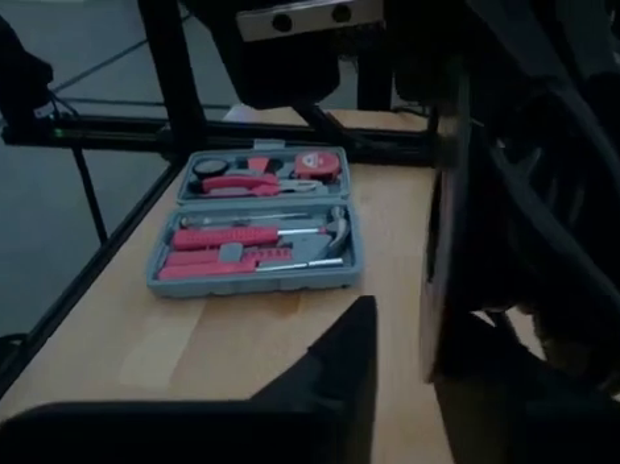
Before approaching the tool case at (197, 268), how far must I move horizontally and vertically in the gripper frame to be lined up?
Shift 16.6 cm left and 11.1 cm down.
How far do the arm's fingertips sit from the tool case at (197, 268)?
The tool case is 33.7 cm away.
